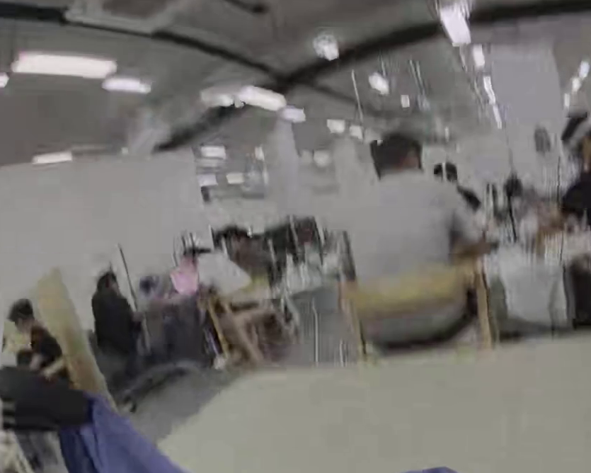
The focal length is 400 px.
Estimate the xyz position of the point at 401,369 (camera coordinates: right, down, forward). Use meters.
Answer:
(0.298, 0.383, 1.084)

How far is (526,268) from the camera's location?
5.962ft

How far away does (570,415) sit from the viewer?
55.9 cm

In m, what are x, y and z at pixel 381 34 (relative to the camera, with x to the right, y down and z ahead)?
(1.136, -3.451, 6.329)

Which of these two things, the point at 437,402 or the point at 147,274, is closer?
the point at 437,402

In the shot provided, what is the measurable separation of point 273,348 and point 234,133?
221.43 inches

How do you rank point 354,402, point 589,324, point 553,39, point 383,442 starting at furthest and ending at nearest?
point 553,39 > point 589,324 > point 354,402 > point 383,442

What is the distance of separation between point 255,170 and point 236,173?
0.430 metres

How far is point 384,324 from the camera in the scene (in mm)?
1358

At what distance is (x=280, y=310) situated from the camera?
13.353 feet

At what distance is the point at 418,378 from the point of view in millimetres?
984

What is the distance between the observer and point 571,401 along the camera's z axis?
0.601 meters

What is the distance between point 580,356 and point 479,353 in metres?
0.299

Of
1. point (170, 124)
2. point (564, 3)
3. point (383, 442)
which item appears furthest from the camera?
point (170, 124)

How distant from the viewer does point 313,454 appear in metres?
0.784

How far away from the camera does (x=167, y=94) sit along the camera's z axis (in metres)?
8.253

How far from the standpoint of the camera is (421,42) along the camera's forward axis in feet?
19.655

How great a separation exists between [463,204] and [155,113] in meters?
8.343

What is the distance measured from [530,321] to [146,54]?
23.936ft

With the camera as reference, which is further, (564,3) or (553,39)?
(553,39)

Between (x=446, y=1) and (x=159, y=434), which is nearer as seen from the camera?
(x=159, y=434)

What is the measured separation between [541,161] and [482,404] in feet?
19.801

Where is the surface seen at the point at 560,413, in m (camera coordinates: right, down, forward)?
(0.490, 0.323, 0.581)
